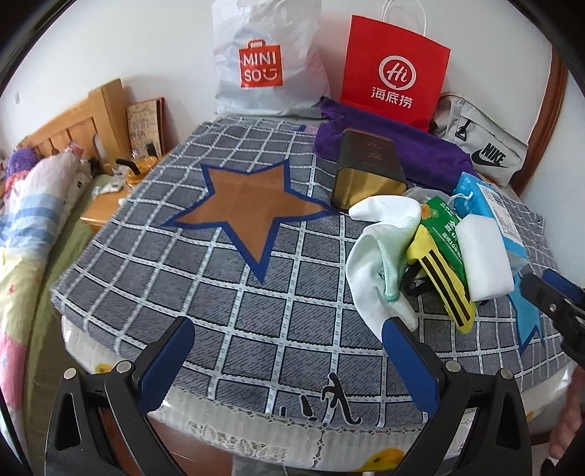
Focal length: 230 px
depth of the white glove located at [377, 264]
Use inches. Number only.
7.0
depth check: point [344, 229] vs the table located at [234, 311], which is farther
point [344, 229]
If I'm looking through this camera, how far away is point [105, 185], in inches? Number only.
21.3
